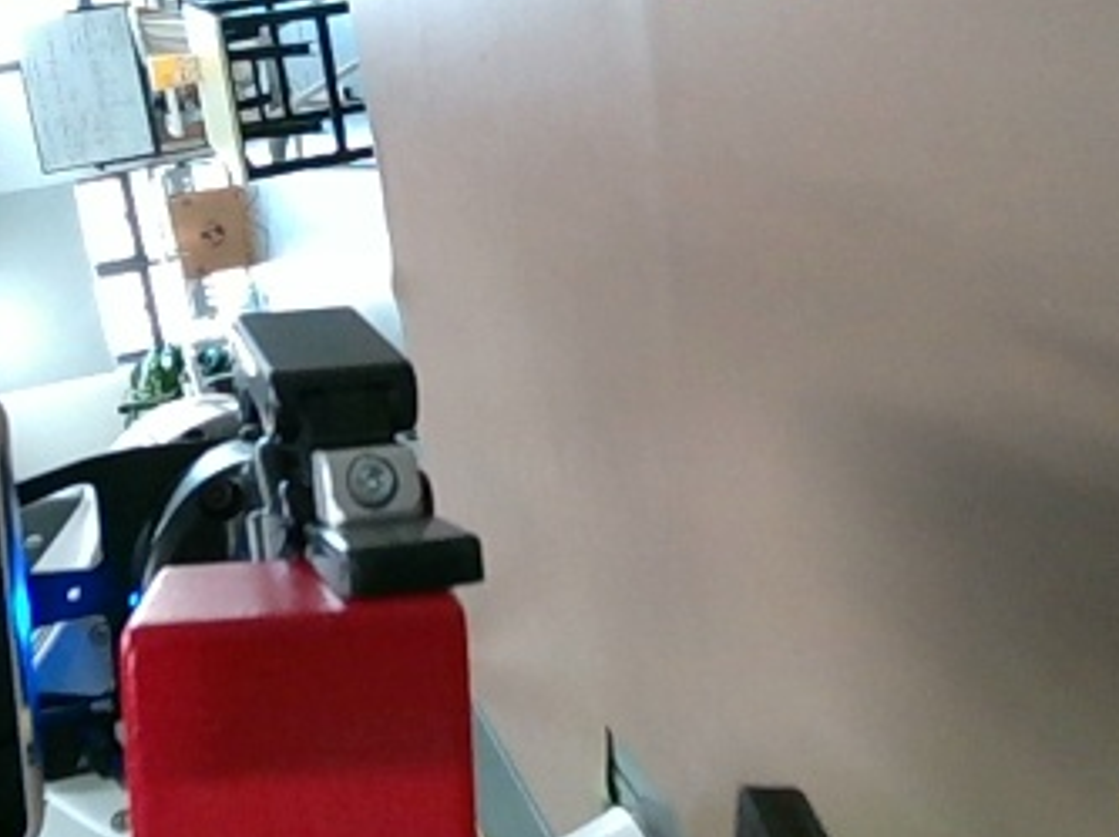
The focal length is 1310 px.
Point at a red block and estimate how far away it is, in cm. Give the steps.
Location: (297, 721)
Endpoints: (129, 771), (467, 752)
Size in pixels = √((467 - 129)² + (771 - 752)²) = 339 px
Physical size ≈ 5.2 cm
Depth = focal length · physical size / size in pixels = 1310 · 5.2 / 339 = 20.1 cm
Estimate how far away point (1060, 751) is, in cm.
46.9
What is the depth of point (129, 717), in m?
0.199
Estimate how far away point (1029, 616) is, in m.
0.469
